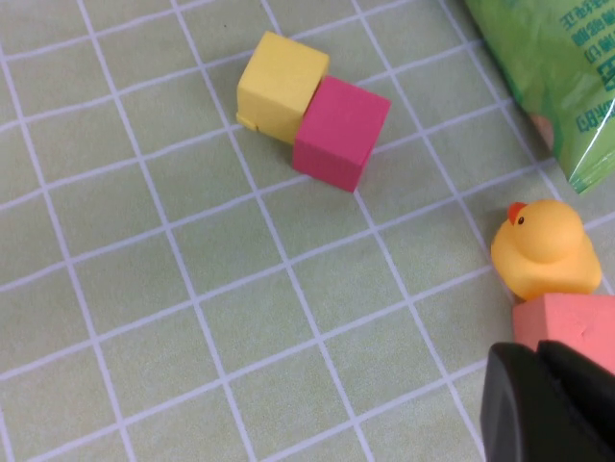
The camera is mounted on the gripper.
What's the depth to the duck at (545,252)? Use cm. 26.7 cm
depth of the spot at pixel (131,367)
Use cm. 27.7 cm
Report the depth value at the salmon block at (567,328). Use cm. 25.7 cm
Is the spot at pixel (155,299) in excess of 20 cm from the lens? yep
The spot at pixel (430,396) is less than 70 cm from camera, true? yep
